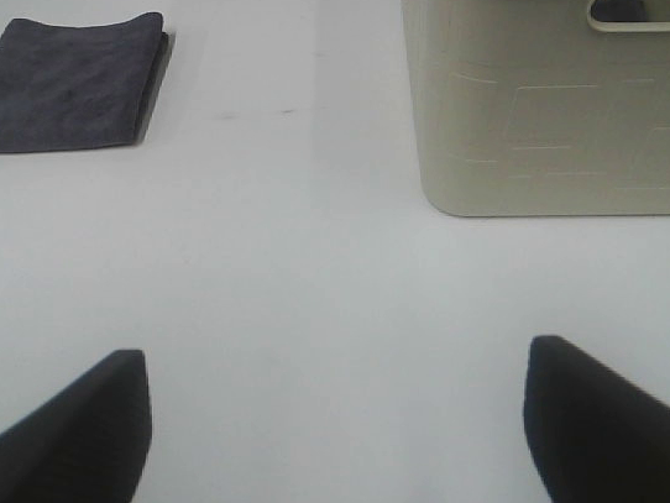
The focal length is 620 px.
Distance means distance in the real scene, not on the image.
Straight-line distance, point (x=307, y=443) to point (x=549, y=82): 24.1 cm.
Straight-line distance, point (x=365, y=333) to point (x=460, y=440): 8.5 cm.
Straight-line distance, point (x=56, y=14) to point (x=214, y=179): 30.9 cm.
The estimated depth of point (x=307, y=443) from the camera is 35.0 cm.
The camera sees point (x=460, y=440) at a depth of 34.8 cm.
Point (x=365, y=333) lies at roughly 39.1 cm from the camera.
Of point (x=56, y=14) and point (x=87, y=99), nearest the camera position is point (x=87, y=99).
